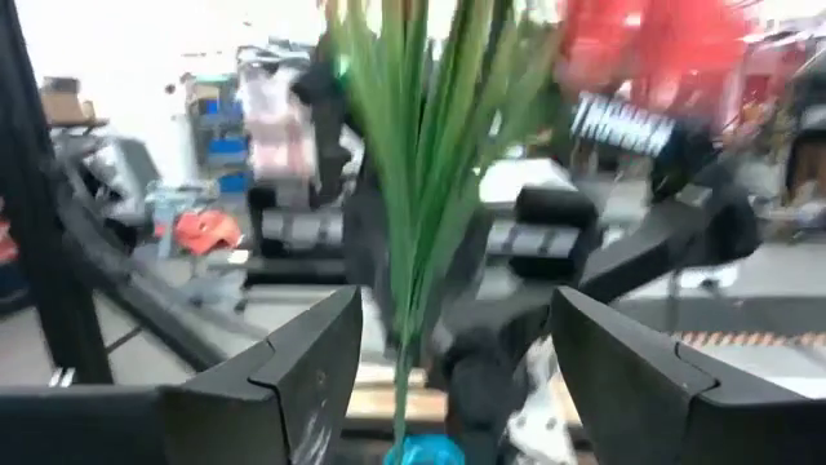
> how much further forward from fingertips to the small blue vase
A) 3 cm B) 10 cm C) 19 cm D) 5 cm
B
> How should I move — left/right, up/down — so the gripper aims at the small blue vase?
A) left 1 cm, up 16 cm B) left 1 cm, down 16 cm
B
